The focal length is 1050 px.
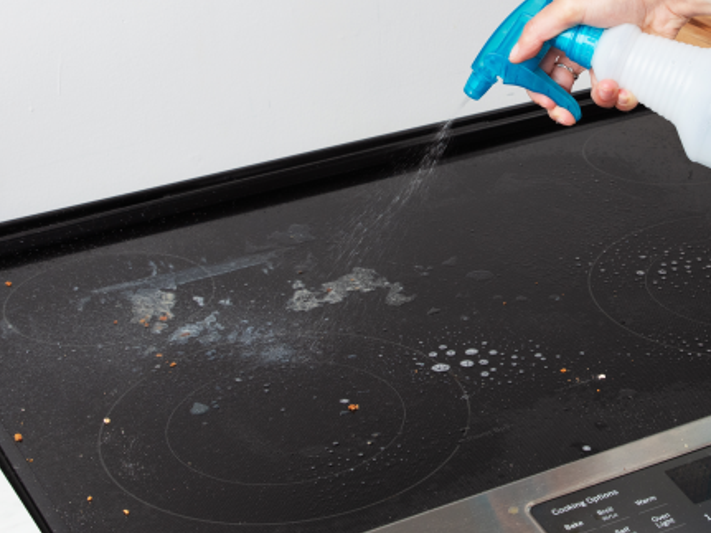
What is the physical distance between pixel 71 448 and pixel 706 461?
1.46ft

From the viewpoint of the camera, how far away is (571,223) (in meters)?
1.04

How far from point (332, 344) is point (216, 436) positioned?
0.14 m

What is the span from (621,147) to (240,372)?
57 cm

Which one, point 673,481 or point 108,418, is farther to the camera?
point 108,418

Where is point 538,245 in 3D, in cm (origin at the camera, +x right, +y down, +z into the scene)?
(18, -2, 101)

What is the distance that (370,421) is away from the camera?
0.78 meters

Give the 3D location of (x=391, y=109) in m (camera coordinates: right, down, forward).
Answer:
(0.05, -0.21, 1.43)

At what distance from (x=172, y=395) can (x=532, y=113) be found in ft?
2.00

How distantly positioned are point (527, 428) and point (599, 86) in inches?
11.7

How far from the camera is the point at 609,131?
1.24m

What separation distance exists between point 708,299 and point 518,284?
0.55ft

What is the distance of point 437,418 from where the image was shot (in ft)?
2.54

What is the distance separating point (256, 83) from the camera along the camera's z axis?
132cm

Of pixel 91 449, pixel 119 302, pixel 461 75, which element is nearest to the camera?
pixel 91 449

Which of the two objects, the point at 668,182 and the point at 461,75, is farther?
the point at 461,75

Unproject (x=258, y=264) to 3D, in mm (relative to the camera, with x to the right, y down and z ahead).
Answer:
(-91, -2, 1018)

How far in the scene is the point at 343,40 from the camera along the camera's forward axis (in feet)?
4.40

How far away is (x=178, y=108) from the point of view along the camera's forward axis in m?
1.28

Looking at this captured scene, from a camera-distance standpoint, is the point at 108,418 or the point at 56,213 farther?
the point at 56,213

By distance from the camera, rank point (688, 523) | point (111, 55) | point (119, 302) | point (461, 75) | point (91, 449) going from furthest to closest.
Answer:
point (461, 75) > point (111, 55) > point (119, 302) > point (91, 449) > point (688, 523)

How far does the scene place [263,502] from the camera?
71 centimetres

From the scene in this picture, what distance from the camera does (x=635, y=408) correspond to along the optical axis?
761 mm
